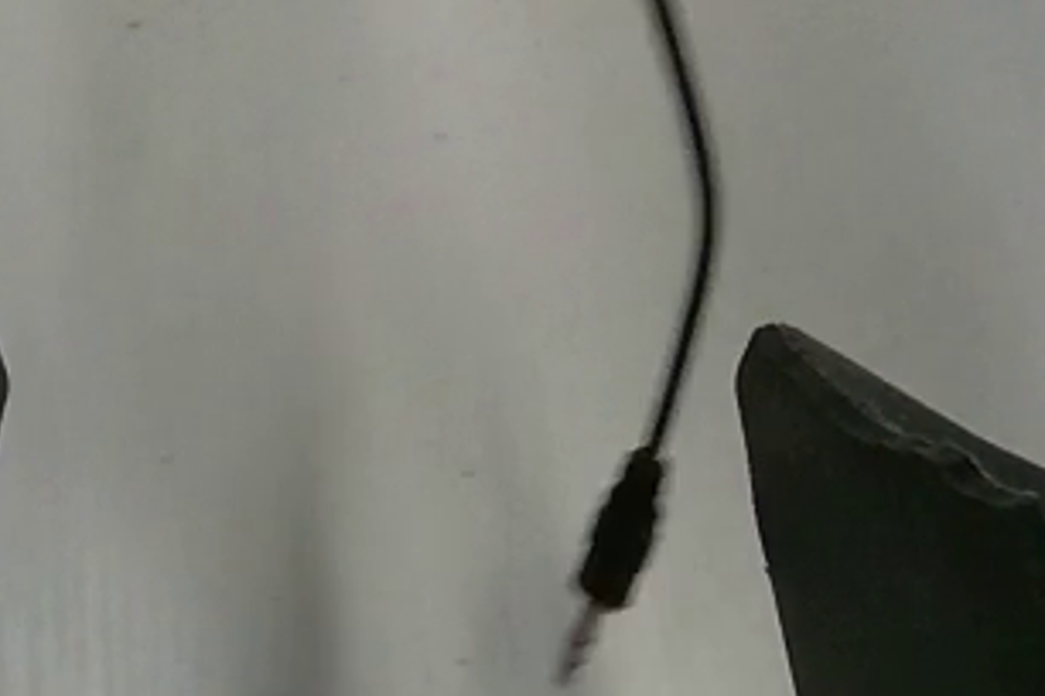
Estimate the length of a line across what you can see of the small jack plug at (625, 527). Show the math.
Real size: about 4.2 cm
Edges: (579, 667), (651, 450)
Size in the image = sqrt((651 - 579)^2 + (667 - 450)^2) = 229 px
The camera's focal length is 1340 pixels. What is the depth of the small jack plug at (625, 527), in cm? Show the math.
Depth = focal length * real size / size in the image = 1340 * 4.2 / 229 = 24.6 cm
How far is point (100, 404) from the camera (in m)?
0.263
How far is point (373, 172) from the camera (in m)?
0.280
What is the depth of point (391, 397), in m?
0.263
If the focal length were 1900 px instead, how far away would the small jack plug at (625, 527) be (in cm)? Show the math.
Depth = focal length * real size / size in the image = 1900 * 4.2 / 229 = 34.8 cm
